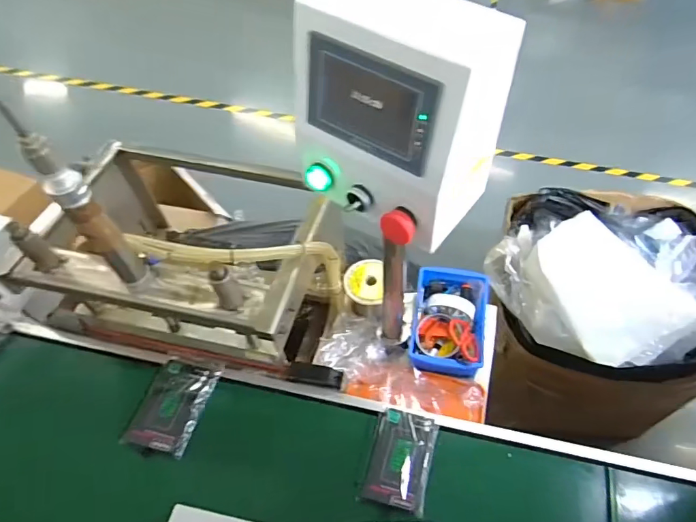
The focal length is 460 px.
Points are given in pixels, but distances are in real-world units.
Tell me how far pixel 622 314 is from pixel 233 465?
0.91 meters

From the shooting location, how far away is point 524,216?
1196 millimetres

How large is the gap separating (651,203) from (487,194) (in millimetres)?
1143

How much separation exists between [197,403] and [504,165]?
1.91 metres

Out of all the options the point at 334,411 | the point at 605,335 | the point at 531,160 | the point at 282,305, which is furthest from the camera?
the point at 531,160

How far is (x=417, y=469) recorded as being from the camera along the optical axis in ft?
2.08

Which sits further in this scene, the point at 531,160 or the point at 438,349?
the point at 531,160

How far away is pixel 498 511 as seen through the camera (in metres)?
0.65

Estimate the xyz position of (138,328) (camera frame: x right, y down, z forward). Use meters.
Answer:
(-0.320, 0.107, 0.752)

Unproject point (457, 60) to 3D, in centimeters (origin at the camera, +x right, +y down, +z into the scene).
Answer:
(8.6, -15.4, 36.0)

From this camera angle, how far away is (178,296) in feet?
2.06

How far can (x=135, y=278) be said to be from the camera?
0.61m

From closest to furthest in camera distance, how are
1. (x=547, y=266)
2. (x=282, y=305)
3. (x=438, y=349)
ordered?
1. (x=282, y=305)
2. (x=438, y=349)
3. (x=547, y=266)

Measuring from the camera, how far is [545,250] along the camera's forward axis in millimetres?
1148

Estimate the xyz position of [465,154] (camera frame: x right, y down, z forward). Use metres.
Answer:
(0.114, -0.101, 0.441)

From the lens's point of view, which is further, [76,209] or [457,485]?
[457,485]

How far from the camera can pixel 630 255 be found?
1.05 meters

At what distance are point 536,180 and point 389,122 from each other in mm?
1969

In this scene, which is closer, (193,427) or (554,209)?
(193,427)

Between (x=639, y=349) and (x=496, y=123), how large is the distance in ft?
2.67

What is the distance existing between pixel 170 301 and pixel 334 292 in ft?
0.93

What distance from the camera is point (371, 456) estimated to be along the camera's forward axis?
65.1cm

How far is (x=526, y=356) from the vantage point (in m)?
1.02
